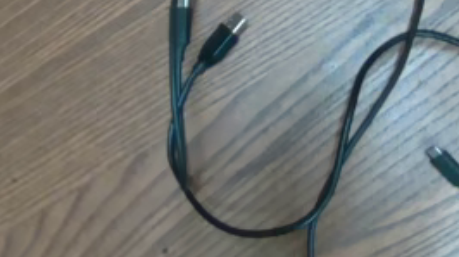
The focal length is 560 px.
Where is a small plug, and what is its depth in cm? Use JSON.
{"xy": [221, 40], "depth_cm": 37.6}
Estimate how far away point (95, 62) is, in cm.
39.6
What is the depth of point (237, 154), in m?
0.377
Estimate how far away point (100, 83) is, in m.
0.394
